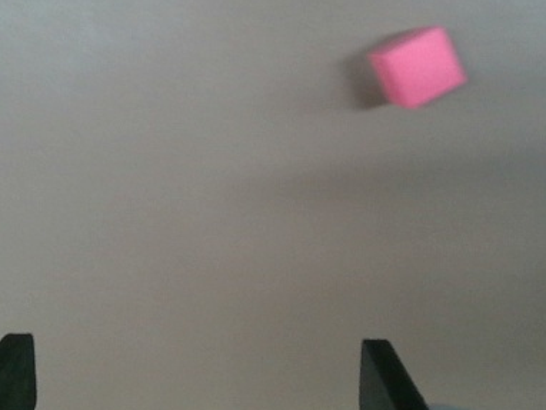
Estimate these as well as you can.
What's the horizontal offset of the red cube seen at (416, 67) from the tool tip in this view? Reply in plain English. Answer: In the left-right direction, the red cube seen at (416, 67) is displaced from the claw by 19 centimeters to the right.
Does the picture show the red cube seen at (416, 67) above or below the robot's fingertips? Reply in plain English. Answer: The red cube seen at (416, 67) appears above the robot's fingertips in the picture.
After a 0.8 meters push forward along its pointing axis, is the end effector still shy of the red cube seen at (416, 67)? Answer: no
